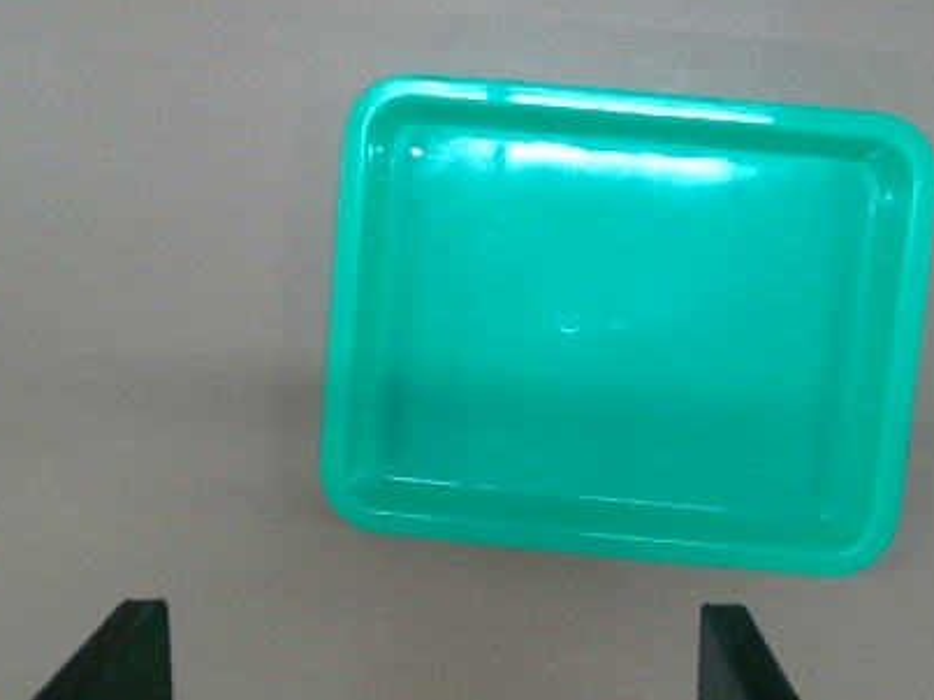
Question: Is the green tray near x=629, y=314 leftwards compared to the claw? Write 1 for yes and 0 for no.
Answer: 0

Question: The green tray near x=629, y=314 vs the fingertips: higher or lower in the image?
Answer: higher

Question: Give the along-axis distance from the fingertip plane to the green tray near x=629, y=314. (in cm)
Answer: 37

